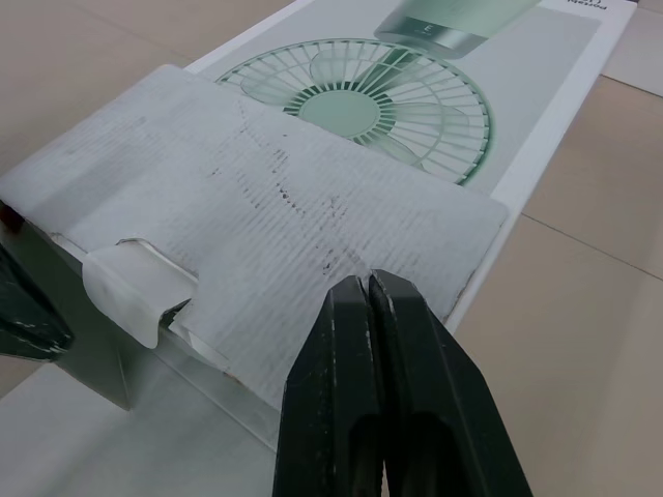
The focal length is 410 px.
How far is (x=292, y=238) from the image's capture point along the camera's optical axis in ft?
0.373

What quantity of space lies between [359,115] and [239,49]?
7.6 centimetres

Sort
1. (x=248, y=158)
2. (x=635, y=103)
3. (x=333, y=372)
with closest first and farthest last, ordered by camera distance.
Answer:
1. (x=333, y=372)
2. (x=248, y=158)
3. (x=635, y=103)

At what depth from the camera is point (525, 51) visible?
17.3 centimetres

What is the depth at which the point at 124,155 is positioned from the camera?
0.454 feet

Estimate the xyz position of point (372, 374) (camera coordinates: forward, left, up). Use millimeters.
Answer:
(64, -7, -20)

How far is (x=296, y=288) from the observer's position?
10.4 cm

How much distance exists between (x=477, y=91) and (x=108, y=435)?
20.3cm

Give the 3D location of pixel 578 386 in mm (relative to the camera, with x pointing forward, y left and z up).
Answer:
(168, -105, -58)

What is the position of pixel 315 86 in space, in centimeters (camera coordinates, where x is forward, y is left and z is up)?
(16.3, 0.6, 6.6)

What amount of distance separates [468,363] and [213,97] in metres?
0.136

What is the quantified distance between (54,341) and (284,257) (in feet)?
0.202

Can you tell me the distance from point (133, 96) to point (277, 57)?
0.063 m

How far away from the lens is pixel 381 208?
0.119 m

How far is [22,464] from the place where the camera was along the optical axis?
0.517 ft

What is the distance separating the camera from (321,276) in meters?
0.106

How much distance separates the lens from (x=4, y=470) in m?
0.156

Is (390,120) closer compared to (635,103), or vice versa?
(390,120)

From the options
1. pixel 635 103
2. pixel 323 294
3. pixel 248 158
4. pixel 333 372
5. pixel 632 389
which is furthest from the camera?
pixel 635 103

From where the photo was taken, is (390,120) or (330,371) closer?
(330,371)

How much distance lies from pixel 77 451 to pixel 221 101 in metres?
0.151

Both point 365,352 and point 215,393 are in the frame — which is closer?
point 365,352

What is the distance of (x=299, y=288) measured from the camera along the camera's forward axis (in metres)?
0.104
